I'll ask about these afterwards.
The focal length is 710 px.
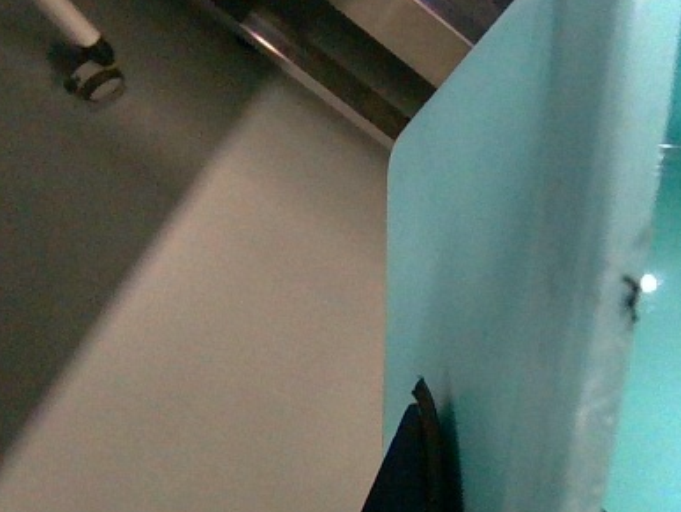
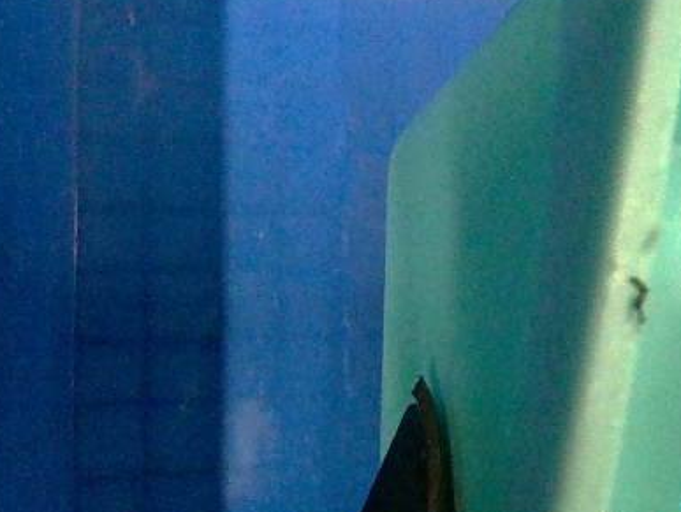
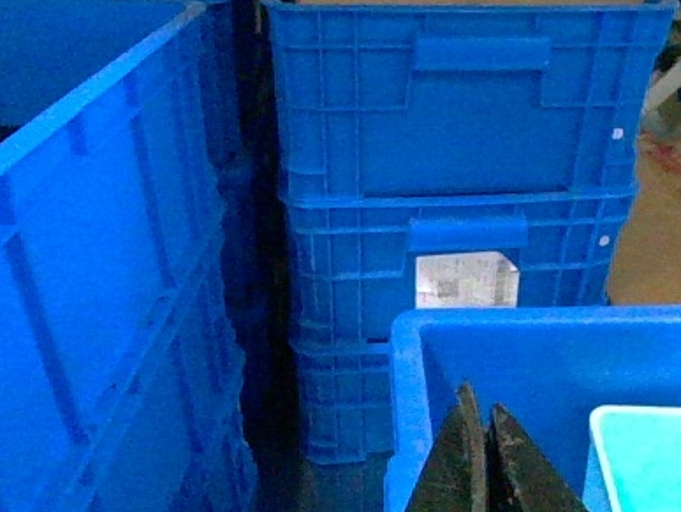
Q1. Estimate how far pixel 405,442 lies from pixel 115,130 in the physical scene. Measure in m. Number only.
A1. 0.220

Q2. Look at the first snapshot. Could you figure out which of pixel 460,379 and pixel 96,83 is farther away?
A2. pixel 96,83

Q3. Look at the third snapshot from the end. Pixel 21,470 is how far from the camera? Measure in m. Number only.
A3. 0.916

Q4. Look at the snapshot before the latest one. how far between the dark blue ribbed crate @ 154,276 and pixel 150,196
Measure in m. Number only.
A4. 0.036

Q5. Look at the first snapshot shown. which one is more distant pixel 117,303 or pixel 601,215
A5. pixel 117,303

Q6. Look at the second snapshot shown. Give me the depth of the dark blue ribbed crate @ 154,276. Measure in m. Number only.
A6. 0.322

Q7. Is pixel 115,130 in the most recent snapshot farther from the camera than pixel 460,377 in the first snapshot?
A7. yes

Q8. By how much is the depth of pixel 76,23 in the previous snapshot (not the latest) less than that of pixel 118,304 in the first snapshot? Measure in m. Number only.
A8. 0.637

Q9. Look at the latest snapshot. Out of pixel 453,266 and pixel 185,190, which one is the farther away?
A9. pixel 453,266

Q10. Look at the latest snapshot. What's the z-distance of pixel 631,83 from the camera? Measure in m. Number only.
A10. 0.563

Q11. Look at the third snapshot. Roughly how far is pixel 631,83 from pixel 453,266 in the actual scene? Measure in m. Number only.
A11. 0.214

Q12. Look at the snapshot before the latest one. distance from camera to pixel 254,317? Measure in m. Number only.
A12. 0.326

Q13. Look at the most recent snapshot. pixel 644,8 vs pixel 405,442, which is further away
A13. pixel 644,8

